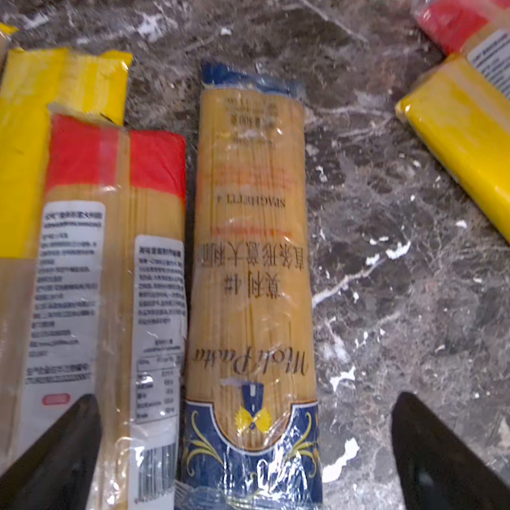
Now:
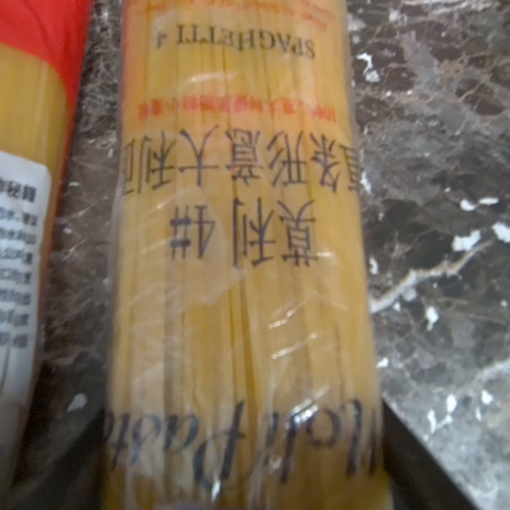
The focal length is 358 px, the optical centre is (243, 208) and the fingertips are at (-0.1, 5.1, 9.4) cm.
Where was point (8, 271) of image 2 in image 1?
[176, 285]
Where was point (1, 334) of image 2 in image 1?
[178, 310]
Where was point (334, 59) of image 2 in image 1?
[294, 206]
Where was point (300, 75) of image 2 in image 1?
[278, 216]
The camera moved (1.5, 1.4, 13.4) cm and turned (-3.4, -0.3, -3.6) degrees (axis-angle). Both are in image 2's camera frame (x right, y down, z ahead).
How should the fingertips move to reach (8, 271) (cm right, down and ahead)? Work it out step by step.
Same point in image 1: (176, 285)
Lens distortion: small
With the camera's turn undone = (176, 285) rotated by (3.4, 0.3, 3.6) degrees = (175, 259)
Shift in x = 175 − 8 = 167 px
Pixels from centre = 175 − 243 = -68 px
Depth = (focal length × move right − pixels from centre × move ahead) / shift = (358 × 1.5 − (-68) × 13.4) / 167 = (537 − (-911.2)) / 167 = 1448.2 / 167 = 8.7 cm
Right of the camera = (x − centre x) × depth / focal length = (8 − 243) × 8.7 / 358 = -5.7 cm
Down from the camera = (y − centre y) × depth / focal length = (271 − 208) × 8.7 / 358 = 1.5 cm
From the fingertips = (right, down, depth) − fingertips = (-5.7, 1.5, 8.7) − (-0.1, 5.1, 9.4) = (-5.6, -3.6, -0.7) cm
Is that point where the fingertips would close? no
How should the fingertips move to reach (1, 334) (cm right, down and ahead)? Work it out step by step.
Same point in image 1: (178, 310)
Lens distortion: small
With the camera's turn undone = (178, 310) rotated by (3.4, 0.3, 3.6) degrees = (175, 283)
Shift in x = 175 − 1 = 174 px
Pixels from centre = 175 − 243 = -68 px
Depth = (focal length × move right − pixels from centre × move ahead) / shift = (358 × 1.5 − (-68) × 13.4) / 174 = (537 − (-911.2)) / 174 = 1448.2 / 174 = 8.3 cm
Right of the camera = (x − centre x) × depth / focal length = (1 − 243) × 8.3 / 358 = -5.6 cm
Down from the camera = (y − centre y) × depth / focal length = (334 − 208) × 8.3 / 358 = 2.9 cm
From the fingertips = (right, down, depth) − fingertips = (-5.6, 2.9, 8.3) − (-0.1, 5.1, 9.4) = (-5.5, -2.2, -1.1) cm
Is that point where the fingertips would close? no
